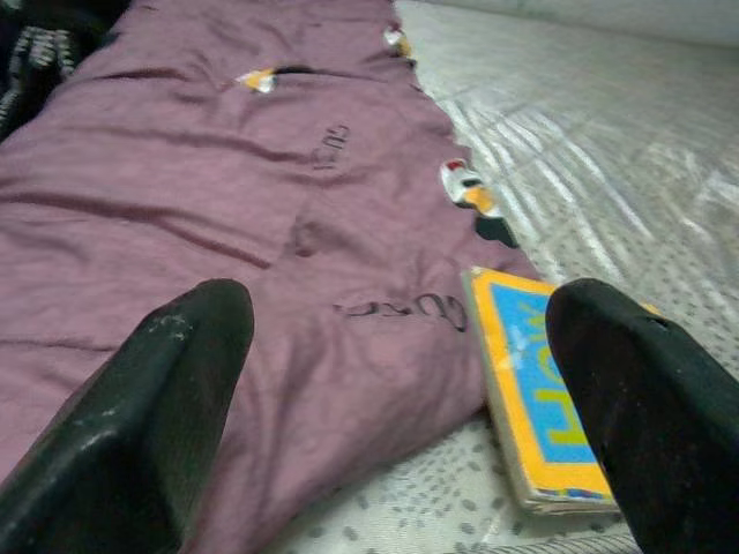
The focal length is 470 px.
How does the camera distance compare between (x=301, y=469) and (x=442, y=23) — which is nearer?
(x=301, y=469)

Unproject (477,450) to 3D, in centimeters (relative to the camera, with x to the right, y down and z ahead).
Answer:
(6.0, 9.9, 26.9)

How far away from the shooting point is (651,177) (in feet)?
2.00

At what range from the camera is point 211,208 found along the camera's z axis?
1.205 ft

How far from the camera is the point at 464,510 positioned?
0.797ft

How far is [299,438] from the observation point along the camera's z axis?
0.645ft

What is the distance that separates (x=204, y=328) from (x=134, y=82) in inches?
22.65

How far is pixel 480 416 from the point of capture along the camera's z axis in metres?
0.29

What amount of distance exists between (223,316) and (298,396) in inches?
5.01

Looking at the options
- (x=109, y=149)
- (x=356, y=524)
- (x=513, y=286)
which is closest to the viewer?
(x=356, y=524)

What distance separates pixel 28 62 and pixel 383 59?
0.62 m

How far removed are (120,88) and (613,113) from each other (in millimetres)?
729

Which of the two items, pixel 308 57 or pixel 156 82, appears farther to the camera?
pixel 308 57

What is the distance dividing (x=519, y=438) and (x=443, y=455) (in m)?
0.04

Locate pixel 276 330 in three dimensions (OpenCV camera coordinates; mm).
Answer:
(-44, 25, 220)

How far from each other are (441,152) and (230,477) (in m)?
0.41

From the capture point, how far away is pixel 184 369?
0.221 feet

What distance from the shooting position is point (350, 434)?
8.20 inches

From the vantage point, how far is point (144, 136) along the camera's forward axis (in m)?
0.45

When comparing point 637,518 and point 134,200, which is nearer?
point 637,518

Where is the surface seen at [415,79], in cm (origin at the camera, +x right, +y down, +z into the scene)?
(6.7, -30.6, 72.4)

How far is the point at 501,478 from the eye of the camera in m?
0.26

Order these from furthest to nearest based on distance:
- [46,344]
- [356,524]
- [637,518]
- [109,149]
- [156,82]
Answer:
[156,82], [109,149], [46,344], [356,524], [637,518]
